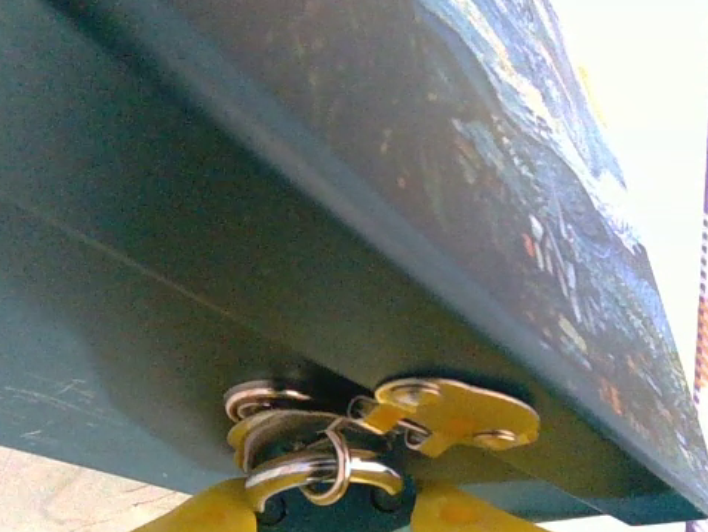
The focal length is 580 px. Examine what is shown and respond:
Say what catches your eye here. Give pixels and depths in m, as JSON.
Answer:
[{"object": "night-sky tin", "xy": [310, 163], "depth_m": 0.039}, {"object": "padlock", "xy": [328, 516], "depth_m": 0.082}, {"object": "hasp", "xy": [455, 412], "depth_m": 0.065}, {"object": "silvery shackle", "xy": [310, 463], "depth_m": 0.075}]

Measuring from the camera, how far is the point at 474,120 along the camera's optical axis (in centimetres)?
7.1

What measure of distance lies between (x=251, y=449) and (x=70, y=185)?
0.175ft

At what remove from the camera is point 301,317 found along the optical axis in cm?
5.0

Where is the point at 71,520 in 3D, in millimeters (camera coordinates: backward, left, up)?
(-135, 69, -62)

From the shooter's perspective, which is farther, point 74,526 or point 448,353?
point 74,526

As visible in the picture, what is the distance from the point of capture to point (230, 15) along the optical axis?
1.49 inches

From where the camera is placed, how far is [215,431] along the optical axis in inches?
3.59

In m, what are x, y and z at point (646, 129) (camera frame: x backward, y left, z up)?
(-0.413, -0.202, 0.094)

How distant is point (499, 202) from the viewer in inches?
2.67

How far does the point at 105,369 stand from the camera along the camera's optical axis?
74mm

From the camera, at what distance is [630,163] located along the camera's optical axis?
0.392m

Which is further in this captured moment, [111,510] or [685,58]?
[685,58]

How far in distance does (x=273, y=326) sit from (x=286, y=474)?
3.2 centimetres

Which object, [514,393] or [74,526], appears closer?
[514,393]

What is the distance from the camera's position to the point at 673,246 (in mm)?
463

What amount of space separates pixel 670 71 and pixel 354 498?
0.466 m
